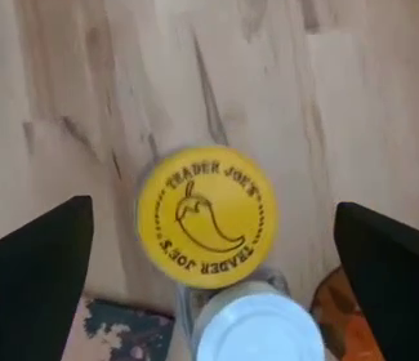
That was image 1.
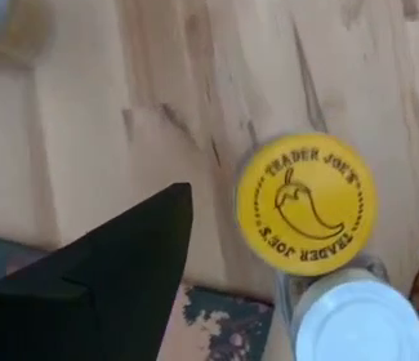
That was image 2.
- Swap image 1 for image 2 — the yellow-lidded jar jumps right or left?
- Right
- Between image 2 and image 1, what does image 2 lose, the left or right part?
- Right
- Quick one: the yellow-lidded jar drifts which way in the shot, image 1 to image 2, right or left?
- Right
